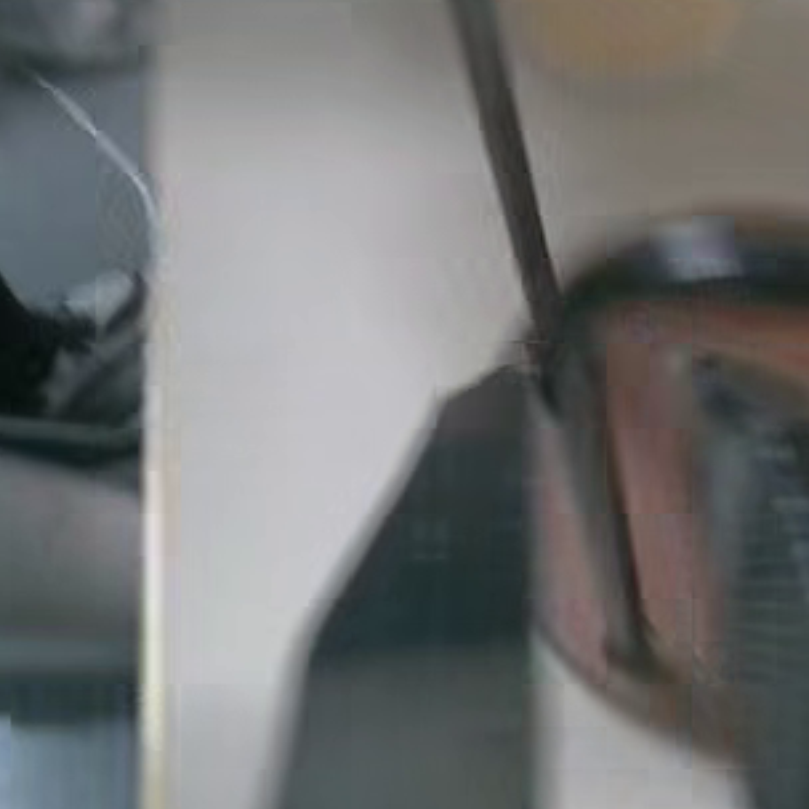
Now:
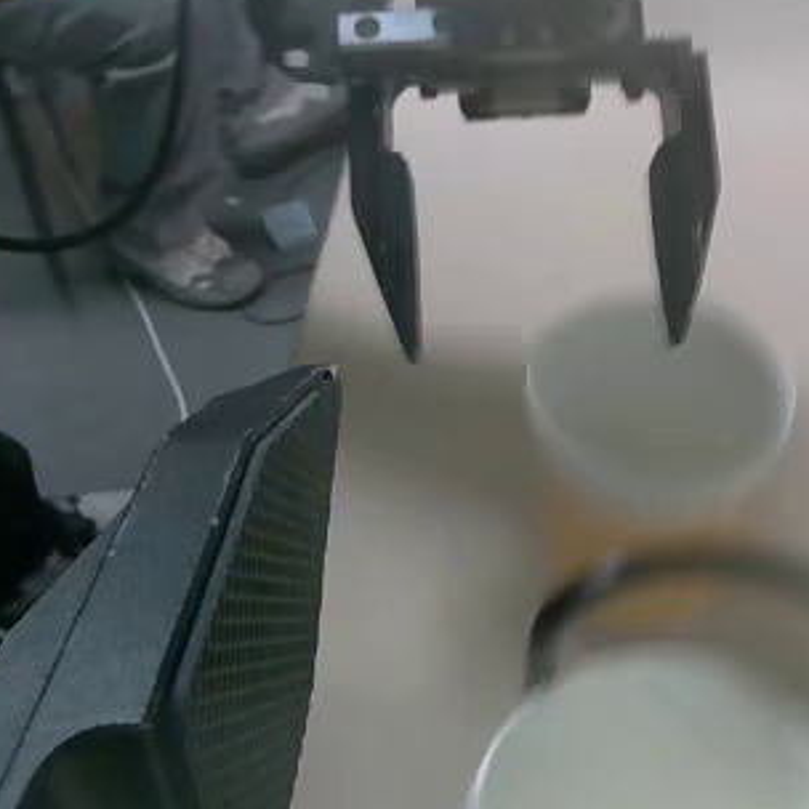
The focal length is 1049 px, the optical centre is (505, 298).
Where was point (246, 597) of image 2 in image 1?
on the gripper
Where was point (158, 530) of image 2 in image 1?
on the gripper
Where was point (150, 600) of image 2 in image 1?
on the gripper
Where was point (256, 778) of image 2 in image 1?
on the gripper
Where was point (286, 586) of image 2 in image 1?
on the gripper
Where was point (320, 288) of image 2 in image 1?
out of view
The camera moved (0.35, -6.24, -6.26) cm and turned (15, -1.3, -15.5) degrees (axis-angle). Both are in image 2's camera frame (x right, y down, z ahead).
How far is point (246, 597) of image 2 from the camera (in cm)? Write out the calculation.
In image 1: it moves with the camera, so can't triangulate
Depth ≈ 7.0 cm
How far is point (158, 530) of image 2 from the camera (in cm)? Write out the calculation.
In image 1: it moves with the camera, so can't triangulate
Depth ≈ 6.9 cm
